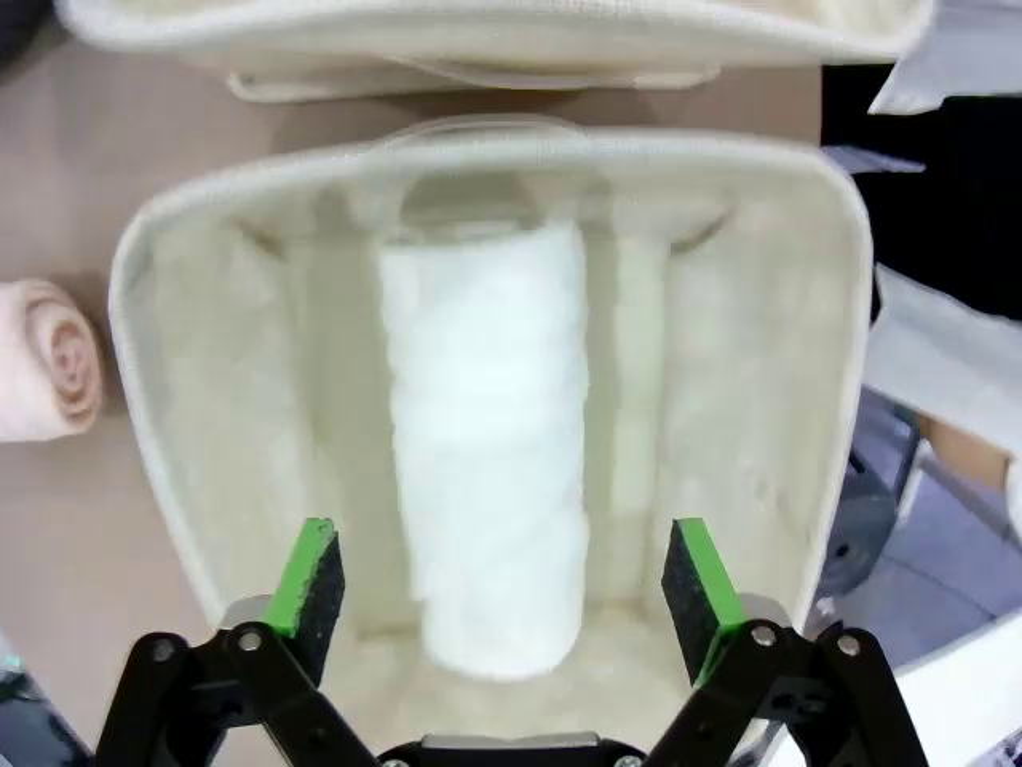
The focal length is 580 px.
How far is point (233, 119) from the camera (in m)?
0.212
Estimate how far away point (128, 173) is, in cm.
21.3
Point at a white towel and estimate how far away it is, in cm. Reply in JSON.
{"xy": [484, 315], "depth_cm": 17.5}
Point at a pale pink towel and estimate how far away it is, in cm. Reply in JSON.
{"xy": [51, 374], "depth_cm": 19.0}
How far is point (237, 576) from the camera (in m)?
0.183
